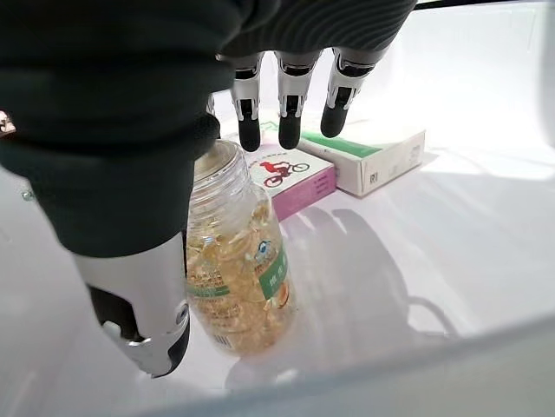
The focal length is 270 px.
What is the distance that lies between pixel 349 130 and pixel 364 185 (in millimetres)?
74

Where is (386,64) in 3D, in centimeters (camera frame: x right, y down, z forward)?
(15.9, -20.5, 37.7)

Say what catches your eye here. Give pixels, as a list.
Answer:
- flat pink medicine box [291,179]

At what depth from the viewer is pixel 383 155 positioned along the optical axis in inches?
8.02

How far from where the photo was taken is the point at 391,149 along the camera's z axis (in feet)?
0.68

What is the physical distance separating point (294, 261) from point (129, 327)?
109mm

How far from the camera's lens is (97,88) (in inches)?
1.62

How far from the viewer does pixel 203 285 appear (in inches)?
4.06

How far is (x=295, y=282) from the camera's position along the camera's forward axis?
15.2cm

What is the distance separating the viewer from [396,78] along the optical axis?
0.38m

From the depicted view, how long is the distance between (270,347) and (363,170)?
13.8cm

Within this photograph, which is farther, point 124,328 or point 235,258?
point 235,258

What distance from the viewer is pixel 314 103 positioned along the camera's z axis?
1.312 feet

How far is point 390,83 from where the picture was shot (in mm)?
386

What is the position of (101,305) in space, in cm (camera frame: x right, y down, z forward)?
(-4.2, 2.3, 6.5)

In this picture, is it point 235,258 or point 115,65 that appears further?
point 235,258

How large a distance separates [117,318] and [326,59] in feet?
1.34
